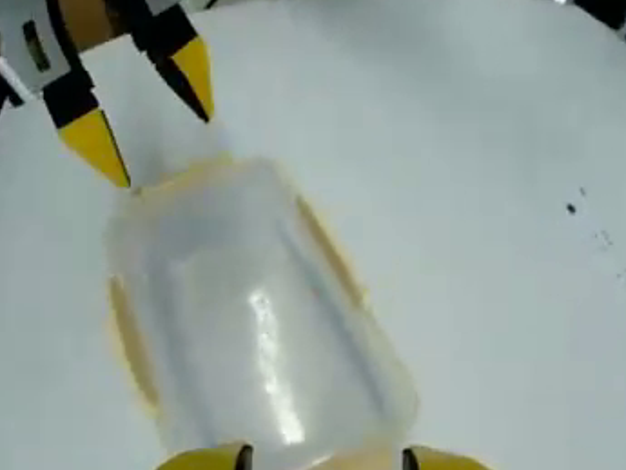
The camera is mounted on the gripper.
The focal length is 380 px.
distance from camera to the spot at pixel [474, 66] - 414 millimetres
sensor-to-spot at pixel [104, 362] distance - 222 millimetres
camera-to-spot at pixel [585, 271] distance - 259 millimetres
the spot at pixel [200, 142] camera depth - 330 millimetres
estimated depth of the spot at pixel [135, 409] - 205 millimetres
camera depth of the spot at pixel [541, 305] - 243 millimetres
